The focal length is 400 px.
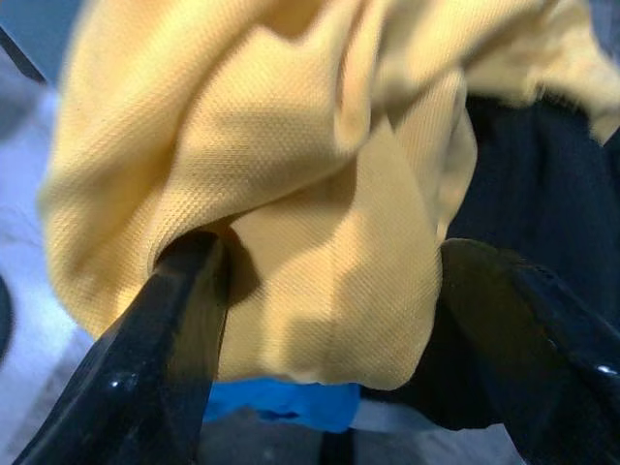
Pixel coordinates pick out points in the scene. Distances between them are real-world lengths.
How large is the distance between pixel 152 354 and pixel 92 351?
0.012m

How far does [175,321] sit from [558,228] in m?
0.138

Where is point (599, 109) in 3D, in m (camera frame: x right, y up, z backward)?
(0.116, 0.052, -0.156)

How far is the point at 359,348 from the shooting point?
0.088 m

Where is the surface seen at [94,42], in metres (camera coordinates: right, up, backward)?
(-0.044, 0.039, -0.077)

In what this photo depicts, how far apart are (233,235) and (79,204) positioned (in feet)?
0.112

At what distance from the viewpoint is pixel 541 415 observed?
6.7 cm

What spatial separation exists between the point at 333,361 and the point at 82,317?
57 millimetres

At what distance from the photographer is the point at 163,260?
0.276ft

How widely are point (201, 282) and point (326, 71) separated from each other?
0.048 meters

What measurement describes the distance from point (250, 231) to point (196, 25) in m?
0.046

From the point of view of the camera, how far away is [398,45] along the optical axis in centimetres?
9.7

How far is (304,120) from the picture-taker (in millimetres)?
71

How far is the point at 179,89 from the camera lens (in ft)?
0.232

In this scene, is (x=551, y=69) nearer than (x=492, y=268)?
No

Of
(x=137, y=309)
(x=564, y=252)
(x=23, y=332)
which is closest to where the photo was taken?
(x=137, y=309)

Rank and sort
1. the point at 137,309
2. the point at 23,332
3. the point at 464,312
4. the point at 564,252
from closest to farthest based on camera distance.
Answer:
the point at 137,309, the point at 464,312, the point at 564,252, the point at 23,332

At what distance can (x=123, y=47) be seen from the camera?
75mm

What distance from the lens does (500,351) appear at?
0.078 metres

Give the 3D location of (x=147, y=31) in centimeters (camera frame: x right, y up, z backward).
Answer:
(-3.2, 3.9, -7.3)

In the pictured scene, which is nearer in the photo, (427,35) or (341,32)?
(341,32)

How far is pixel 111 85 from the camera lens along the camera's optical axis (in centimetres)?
7.5

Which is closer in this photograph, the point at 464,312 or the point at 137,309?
the point at 137,309
